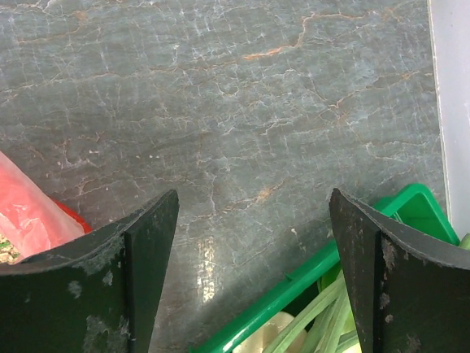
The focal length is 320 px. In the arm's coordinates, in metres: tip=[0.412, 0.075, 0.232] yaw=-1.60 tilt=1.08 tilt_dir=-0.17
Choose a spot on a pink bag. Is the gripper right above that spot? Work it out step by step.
Pink bag: pixel (33, 223)
Spot straight below the gripper: (204, 207)
Gap right in the image ~ -0.086 m
Gap up in the image ~ -0.012 m
Image right, in the arm's axes = (cos(yaw), sin(yaw)) = (cos(-1.60), sin(-1.60)) = (-0.029, -1.000)
Image up, in the arm's axes = (-sin(yaw), cos(yaw)) = (1.000, -0.029)
Move = gap right * image right + gap up * image up = -0.086 * (-0.029, -1.000) + (-0.012) * (1.000, -0.029) = (-0.010, 0.086) m
Goal = tip + move = (0.412, 0.075) + (-0.010, 0.086) = (0.402, 0.161) m
Distance to move = sqrt((-0.010)**2 + 0.086**2) = 0.087 m
Lined up (within 0.02 m)? 0.087 >= 0.02, so no
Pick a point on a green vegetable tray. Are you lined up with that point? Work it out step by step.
Green vegetable tray: pixel (415, 207)
Spot straight below the gripper: (204, 207)
Gap right in the image ~ 0.245 m
Gap up in the image ~ -0.001 m
Image right, in the arm's axes = (cos(yaw), sin(yaw)) = (cos(-1.60), sin(-1.60)) = (-0.029, -1.000)
Image up, in the arm's axes = (-sin(yaw), cos(yaw)) = (1.000, -0.029)
Move = gap right * image right + gap up * image up = 0.245 * (-0.029, -1.000) + (-0.001) * (1.000, -0.029) = (-0.008, -0.245) m
Goal = tip + move = (0.412, 0.075) + (-0.008, -0.245) = (0.404, -0.170) m
Distance to move = sqrt((-0.008)**2 + (-0.245)**2) = 0.245 m
Lined up (within 0.02 m)? 0.245 >= 0.02, so no
